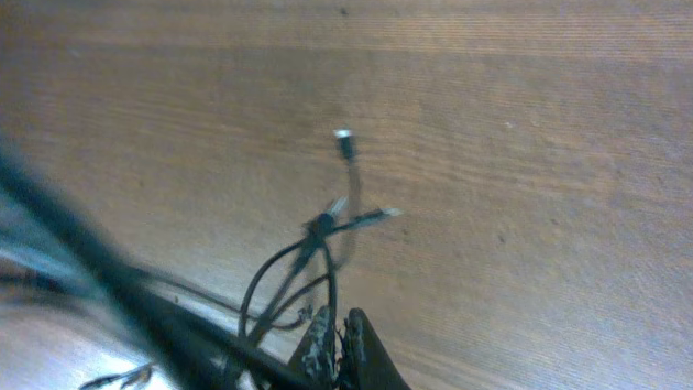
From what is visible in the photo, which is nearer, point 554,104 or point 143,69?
point 554,104

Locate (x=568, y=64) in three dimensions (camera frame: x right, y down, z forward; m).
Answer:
(0.162, -0.095, 0.258)

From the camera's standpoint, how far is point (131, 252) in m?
0.38

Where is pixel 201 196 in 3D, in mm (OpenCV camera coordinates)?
(-144, 2, 354)

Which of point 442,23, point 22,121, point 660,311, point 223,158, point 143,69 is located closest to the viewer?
point 660,311

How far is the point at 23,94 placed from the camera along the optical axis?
0.47 m

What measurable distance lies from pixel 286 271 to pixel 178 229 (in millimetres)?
129

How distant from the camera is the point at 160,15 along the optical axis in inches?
15.77

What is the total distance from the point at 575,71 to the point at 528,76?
0.03 meters

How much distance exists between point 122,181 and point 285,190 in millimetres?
205

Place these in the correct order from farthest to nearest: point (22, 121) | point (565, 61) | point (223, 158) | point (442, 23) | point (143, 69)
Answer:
1. point (22, 121)
2. point (143, 69)
3. point (223, 158)
4. point (442, 23)
5. point (565, 61)

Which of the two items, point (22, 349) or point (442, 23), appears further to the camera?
point (22, 349)

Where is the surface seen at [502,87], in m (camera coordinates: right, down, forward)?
(0.119, -0.082, 0.271)

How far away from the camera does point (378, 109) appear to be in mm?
302

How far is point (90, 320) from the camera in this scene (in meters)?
0.39

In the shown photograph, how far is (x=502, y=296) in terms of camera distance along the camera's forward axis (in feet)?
0.84

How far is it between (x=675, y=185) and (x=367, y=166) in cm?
20.9

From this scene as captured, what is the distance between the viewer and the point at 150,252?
369 millimetres

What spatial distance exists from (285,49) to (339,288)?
22.7cm

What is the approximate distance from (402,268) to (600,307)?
5.31 inches

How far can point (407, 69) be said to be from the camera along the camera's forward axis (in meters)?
0.30

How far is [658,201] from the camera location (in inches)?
9.14
